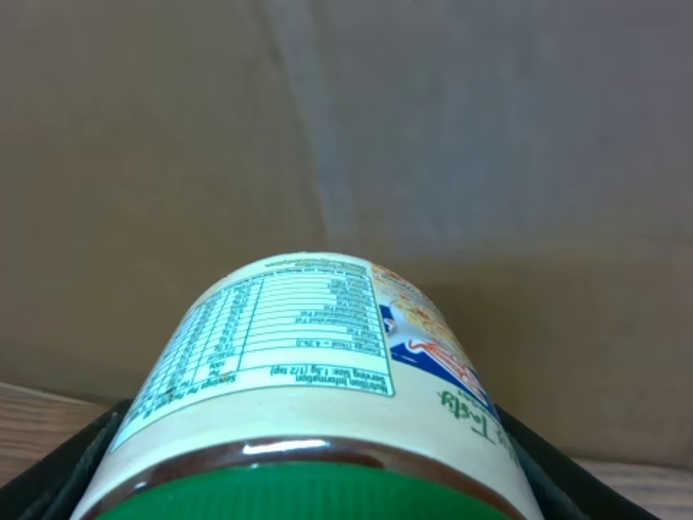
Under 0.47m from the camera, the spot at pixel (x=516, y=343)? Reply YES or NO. YES
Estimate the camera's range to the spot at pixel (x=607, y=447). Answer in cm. 23.3cm
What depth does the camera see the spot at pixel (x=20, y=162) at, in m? 0.220m
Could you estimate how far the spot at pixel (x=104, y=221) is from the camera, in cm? 23.0cm
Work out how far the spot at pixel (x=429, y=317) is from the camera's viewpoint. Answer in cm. 9.3cm
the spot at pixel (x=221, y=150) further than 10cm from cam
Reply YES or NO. YES
